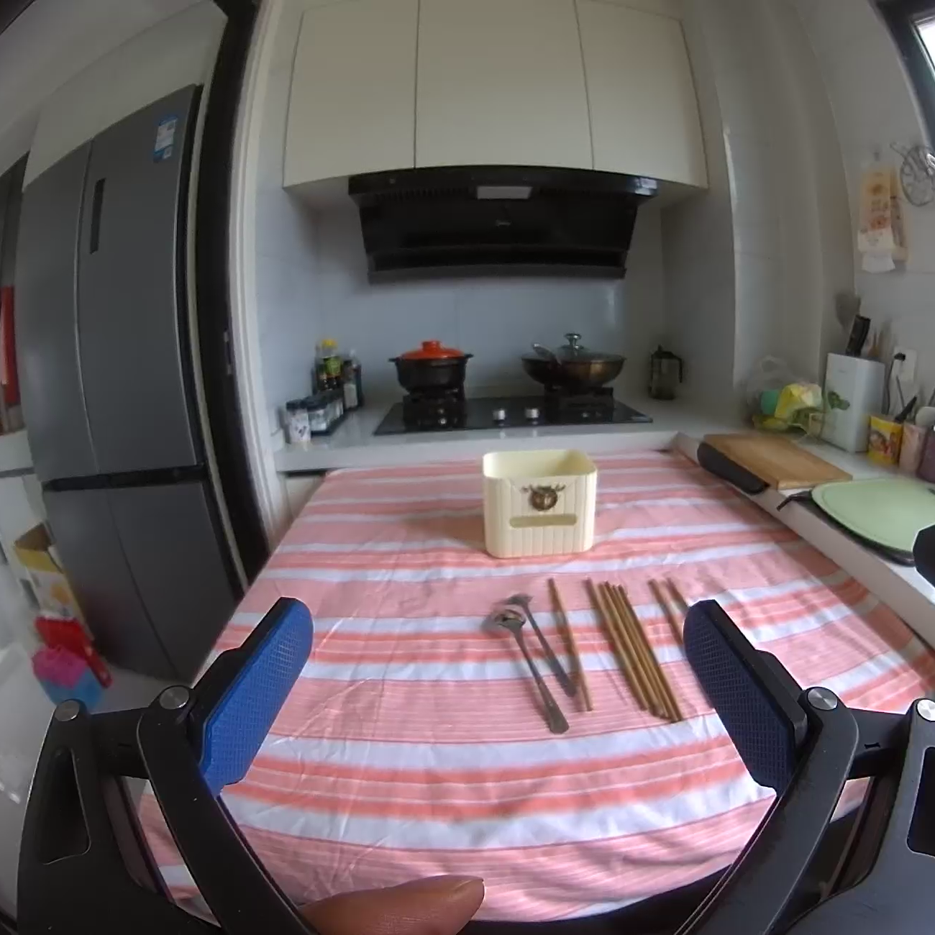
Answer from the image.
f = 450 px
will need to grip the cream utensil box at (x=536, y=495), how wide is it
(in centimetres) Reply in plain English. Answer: In reality, the cream utensil box at (x=536, y=495) is 15.7cm wide.
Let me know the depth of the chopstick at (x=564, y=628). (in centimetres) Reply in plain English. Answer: The z-distance from the camera to the chopstick at (x=564, y=628) is 48.8cm.
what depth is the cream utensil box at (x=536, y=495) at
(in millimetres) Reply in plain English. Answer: Relative to the camera, the cream utensil box at (x=536, y=495) sits at a depth of 611mm.
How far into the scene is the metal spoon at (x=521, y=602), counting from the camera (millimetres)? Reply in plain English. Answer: The metal spoon at (x=521, y=602) lies at roughly 537mm from the camera.
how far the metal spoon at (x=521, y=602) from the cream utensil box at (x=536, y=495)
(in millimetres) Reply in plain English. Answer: From the metal spoon at (x=521, y=602) to the cream utensil box at (x=536, y=495) it is 152mm.
